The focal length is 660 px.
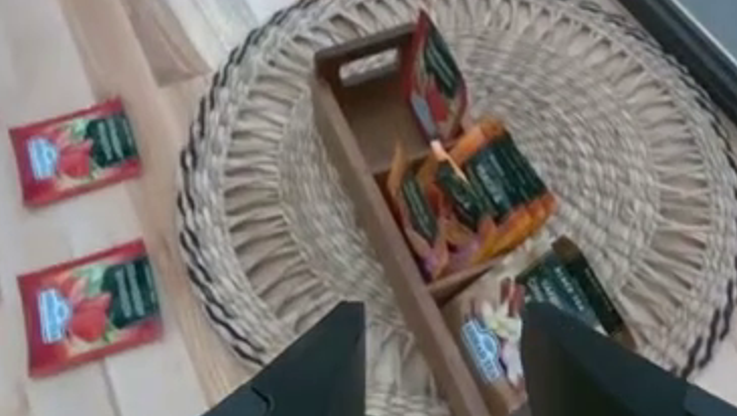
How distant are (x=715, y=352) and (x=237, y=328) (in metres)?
0.278

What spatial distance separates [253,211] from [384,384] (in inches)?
5.43

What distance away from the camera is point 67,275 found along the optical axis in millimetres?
392

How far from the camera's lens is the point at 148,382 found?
1.196 feet

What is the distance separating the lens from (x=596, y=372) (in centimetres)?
7.7

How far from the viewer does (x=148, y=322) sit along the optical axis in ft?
1.241

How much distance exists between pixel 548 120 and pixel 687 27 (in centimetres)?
13.9

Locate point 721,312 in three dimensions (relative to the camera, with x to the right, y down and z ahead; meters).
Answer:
(0.212, 0.062, 0.386)

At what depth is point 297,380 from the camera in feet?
0.249

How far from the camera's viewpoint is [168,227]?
41.4cm

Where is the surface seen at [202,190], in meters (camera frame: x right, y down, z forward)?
(-0.106, -0.011, 0.421)

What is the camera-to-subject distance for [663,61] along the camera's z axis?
485mm

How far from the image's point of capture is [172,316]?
38.5 centimetres

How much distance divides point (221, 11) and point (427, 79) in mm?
199

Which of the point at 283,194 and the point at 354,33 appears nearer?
the point at 283,194

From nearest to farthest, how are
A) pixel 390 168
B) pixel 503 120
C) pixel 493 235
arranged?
pixel 493 235 < pixel 390 168 < pixel 503 120

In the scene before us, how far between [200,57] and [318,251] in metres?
0.185

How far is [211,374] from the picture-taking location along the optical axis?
0.368m

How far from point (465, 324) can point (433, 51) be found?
15.9cm

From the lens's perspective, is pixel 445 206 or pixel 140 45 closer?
pixel 445 206

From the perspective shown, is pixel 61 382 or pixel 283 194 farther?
pixel 283 194

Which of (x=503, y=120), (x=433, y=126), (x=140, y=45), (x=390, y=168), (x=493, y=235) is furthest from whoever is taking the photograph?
(x=140, y=45)

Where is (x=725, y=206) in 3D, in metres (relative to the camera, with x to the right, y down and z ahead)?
(0.234, -0.001, 0.422)
